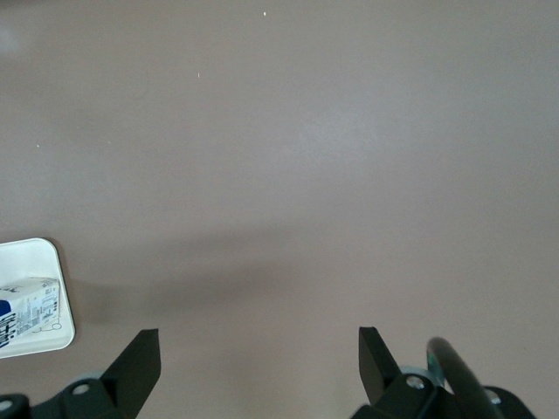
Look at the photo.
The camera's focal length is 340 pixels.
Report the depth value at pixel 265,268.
~626 millimetres
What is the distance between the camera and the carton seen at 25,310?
~554 millimetres
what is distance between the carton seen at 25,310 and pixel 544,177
~919 millimetres
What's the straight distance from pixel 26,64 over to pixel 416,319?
~847 millimetres
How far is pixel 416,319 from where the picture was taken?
~628 millimetres
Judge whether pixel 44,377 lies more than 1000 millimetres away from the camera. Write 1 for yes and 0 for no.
0
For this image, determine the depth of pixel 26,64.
~598 millimetres
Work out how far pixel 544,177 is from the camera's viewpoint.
~594 millimetres
